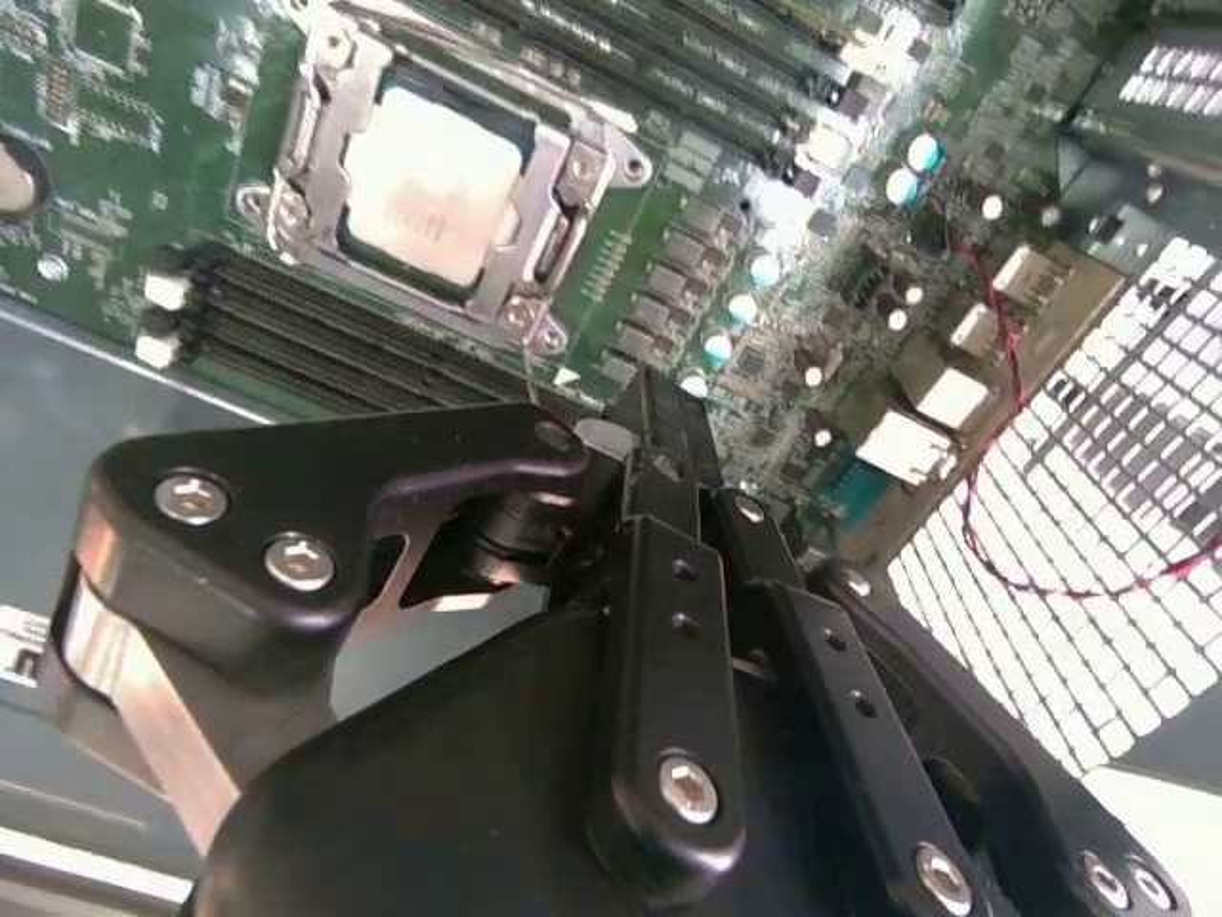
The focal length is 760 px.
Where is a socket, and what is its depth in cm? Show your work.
Location: (436, 172)
Endpoints: (292, 109), (580, 246)
Apparent size = √((580 - 292)² + (246 - 109)²) = 319 px
Physical size ≈ 8.4 cm
Depth = focal length × physical size / apparent size = 760 × 8.4 / 319 = 20.0 cm
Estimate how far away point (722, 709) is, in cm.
7.3
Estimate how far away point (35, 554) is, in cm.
17.5
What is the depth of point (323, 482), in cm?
8.0
